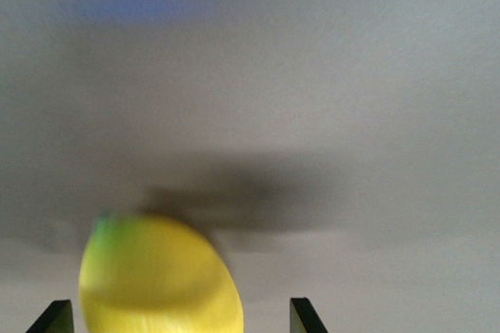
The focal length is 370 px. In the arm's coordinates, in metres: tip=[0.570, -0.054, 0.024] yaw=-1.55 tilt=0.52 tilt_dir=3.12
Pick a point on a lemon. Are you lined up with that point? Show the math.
Lemon: at (160, 302)
Going straight down, the gripper lands at: (182, 303)
Offset right in the picture ≈ -0.007 m
Offset up in the picture ≈ 0.022 m
Picture right, in the arm's axes = (cos(yaw), sin(yaw)) = (cos(-1.55), sin(-1.55)) = (0.021, -1.000)
Picture up, in the arm's axes = (-sin(yaw), cos(yaw)) = (1.000, 0.021)
Move = offset right · picture right + offset up · picture up = -0.007 · (0.021, -1.000) + 0.022 · (1.000, 0.021) = (0.022, 0.007) m
New position = tip + move = (0.570, -0.054) + (0.022, 0.007) = (0.592, -0.047) m
Length of the move = √(0.022² + 0.007²) = 0.023 m
Lined up (within 0.02 m)? 0.023 ≥ 0.02, so no
